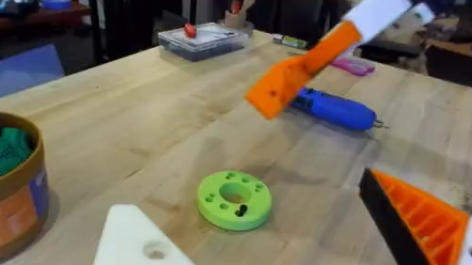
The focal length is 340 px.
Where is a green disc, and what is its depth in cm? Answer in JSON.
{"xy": [234, 194], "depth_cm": 42.6}
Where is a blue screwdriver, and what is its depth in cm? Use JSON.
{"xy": [342, 112], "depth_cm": 57.0}
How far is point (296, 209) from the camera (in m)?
0.42
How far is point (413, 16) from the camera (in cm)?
32.2
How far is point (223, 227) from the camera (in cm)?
38.2
